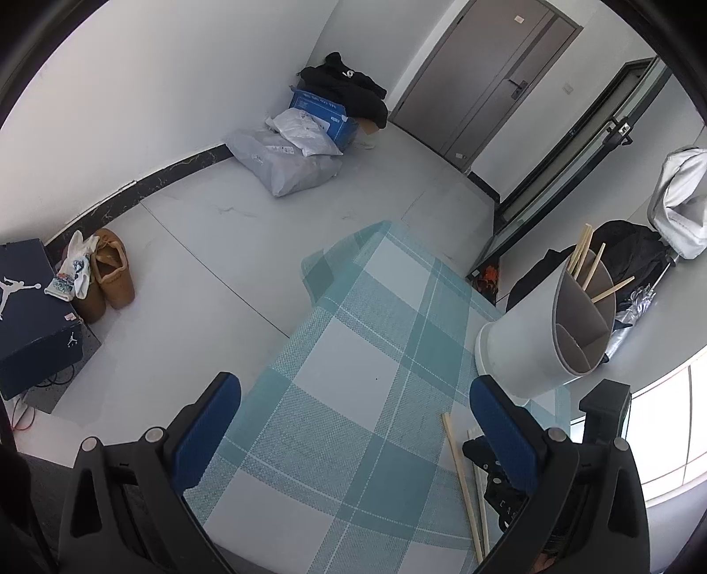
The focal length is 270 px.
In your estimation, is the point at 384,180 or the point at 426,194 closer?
the point at 384,180

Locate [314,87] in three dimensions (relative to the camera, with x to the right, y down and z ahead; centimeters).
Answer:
(-15.9, -89.1, 86.3)

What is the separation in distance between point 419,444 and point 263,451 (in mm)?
131

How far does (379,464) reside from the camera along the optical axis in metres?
0.18

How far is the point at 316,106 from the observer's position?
0.96 m

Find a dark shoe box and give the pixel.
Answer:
[31,309]

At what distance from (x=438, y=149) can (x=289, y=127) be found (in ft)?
5.61

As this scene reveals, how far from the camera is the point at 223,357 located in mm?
572

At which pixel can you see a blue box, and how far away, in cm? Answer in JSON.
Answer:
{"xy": [343, 132], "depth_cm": 107.2}

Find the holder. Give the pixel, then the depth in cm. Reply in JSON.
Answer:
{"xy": [539, 336], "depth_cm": 21.4}

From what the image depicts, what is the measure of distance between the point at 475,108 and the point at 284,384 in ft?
8.22

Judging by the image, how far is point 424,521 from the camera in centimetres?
16.8

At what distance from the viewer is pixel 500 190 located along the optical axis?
81.24 inches

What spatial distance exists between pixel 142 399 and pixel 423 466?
572mm

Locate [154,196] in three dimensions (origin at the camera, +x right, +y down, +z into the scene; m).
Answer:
(-0.669, -0.356, 0.689)

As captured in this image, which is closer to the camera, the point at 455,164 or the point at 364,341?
the point at 364,341

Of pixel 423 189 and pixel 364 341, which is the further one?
pixel 423 189

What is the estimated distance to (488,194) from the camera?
2130 millimetres

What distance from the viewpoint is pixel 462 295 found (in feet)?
1.16

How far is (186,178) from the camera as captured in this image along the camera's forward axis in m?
0.78
